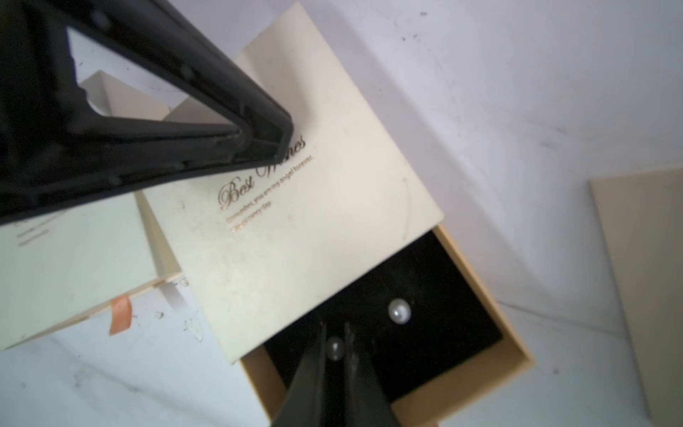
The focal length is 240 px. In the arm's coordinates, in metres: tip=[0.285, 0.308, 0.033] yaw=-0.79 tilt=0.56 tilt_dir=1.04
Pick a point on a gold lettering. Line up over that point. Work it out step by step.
Gold lettering: pixel (241, 191)
Where the gripper would land: (339, 332)
Gap right in the image: about -0.034 m
Gap up in the image: about 0.055 m
Image right, in the arm's axes = (cos(yaw), sin(yaw)) = (cos(-0.79), sin(-0.79)) = (0.704, -0.710)
Image up, in the arm's axes = (-sin(yaw), cos(yaw)) = (0.710, 0.704)
Move = gap right * image right + gap up * image up = -0.034 * (0.704, -0.710) + 0.055 * (0.710, 0.704) = (0.015, 0.063) m
New position = tip + move = (0.285, 0.308) + (0.015, 0.063) = (0.300, 0.371) m
Distance to move = sqrt(0.015^2 + 0.063^2) = 0.065 m
Lined up before moving (within 0.02 m)? 0.065 >= 0.02, so no
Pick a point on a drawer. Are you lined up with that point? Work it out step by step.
Drawer: pixel (515, 355)
Where the gripper would land: (339, 332)
Gap right in the image: about 0.061 m
Gap up in the image: about 0.005 m, after correcting for the viewing angle (in raw pixels, the point is below the landing spot)
Image right, in the arm's axes = (cos(yaw), sin(yaw)) = (cos(-0.79), sin(-0.79)) = (0.704, -0.710)
Image up, in the arm's axes = (-sin(yaw), cos(yaw)) = (0.710, 0.704)
Move = gap right * image right + gap up * image up = 0.061 * (0.704, -0.710) + 0.005 * (0.710, 0.704) = (0.046, -0.040) m
New position = tip + move = (0.285, 0.308) + (0.046, -0.040) = (0.331, 0.268) m
Distance to move = sqrt(0.046^2 + (-0.040)^2) = 0.061 m
Lined up (within 0.02 m)? 0.061 >= 0.02, so no
